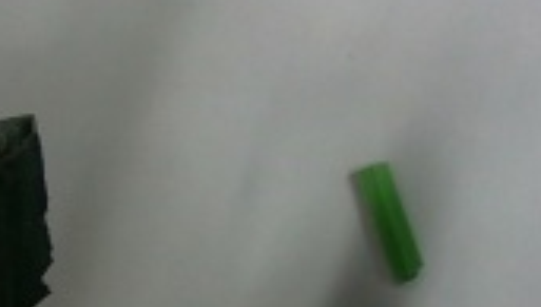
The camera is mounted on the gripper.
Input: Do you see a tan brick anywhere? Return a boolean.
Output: false
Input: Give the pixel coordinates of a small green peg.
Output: (384,219)
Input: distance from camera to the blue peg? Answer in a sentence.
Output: I don't see a blue peg.
